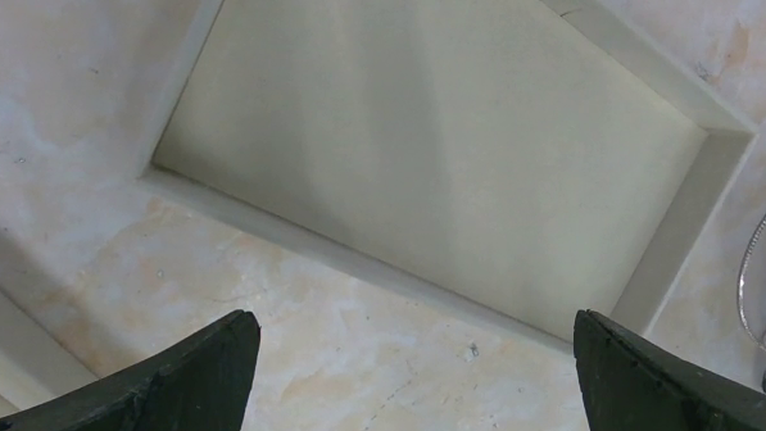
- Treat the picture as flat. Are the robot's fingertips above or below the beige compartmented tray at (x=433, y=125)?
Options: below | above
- below
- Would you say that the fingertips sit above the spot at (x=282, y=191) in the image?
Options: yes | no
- no
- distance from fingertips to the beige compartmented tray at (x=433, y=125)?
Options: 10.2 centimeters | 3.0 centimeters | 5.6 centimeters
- 10.2 centimeters
